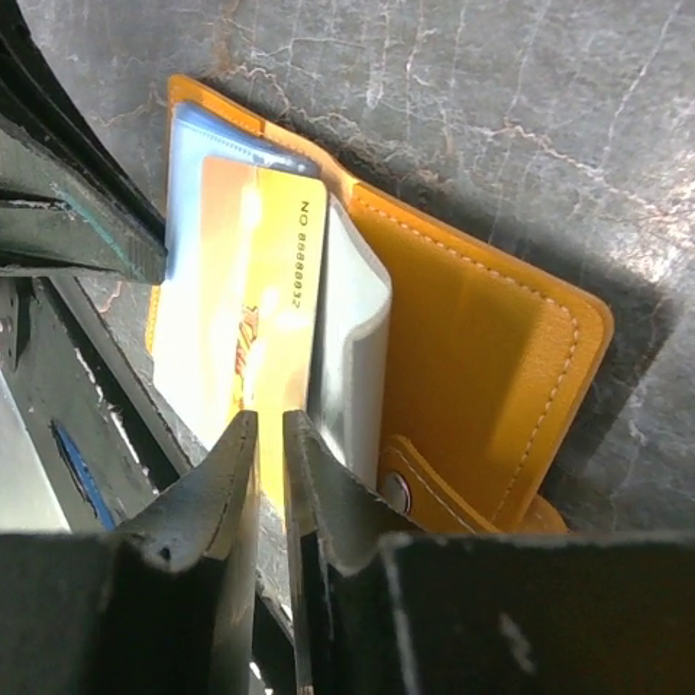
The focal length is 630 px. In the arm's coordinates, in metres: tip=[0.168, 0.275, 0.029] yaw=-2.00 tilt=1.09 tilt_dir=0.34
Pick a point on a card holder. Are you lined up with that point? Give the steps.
Card holder: at (498, 332)
Spot straight below the gripper: (339, 405)
Error right in the picture ≈ 0.050 m
Error up in the picture ≈ 0.026 m
Picture right, in the arm's axes = (cos(yaw), sin(yaw)) = (cos(-2.00), sin(-2.00)) = (-0.416, -0.909)
Picture up, in the arm's axes = (-sin(yaw), cos(yaw)) = (0.909, -0.416)
Move = error right · picture right + error up · picture up = 0.050 · (-0.416, -0.909) + 0.026 · (0.909, -0.416) = (0.003, -0.056) m
New position = tip + move = (0.168, 0.275) + (0.003, -0.056) = (0.171, 0.219) m
Distance to move = √(0.003² + (-0.056)²) = 0.056 m
Lined up (within 0.02 m)? 0.056 ≥ 0.02, so no
